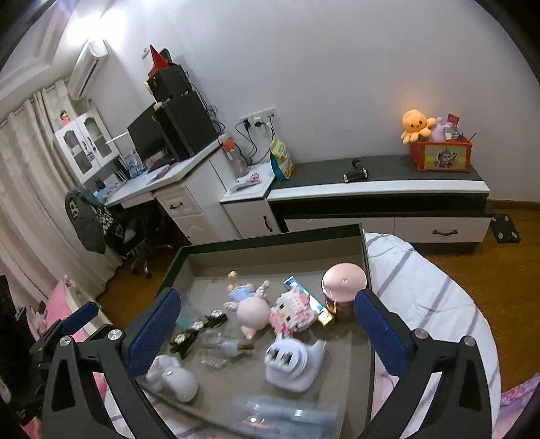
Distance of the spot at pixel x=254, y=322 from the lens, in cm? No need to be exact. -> 21 centimetres
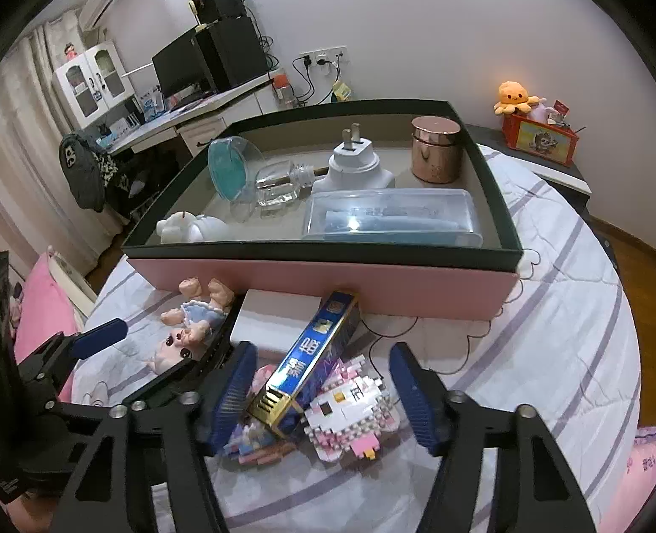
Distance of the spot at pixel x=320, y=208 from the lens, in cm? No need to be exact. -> 13 centimetres
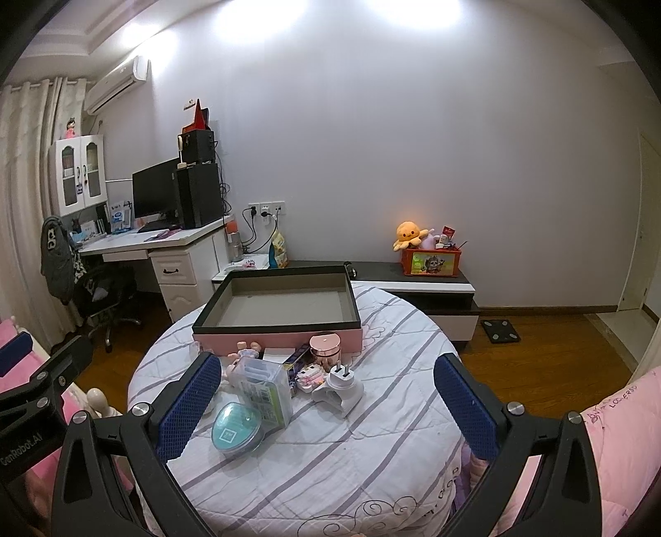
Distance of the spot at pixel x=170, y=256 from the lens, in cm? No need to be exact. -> 117 centimetres
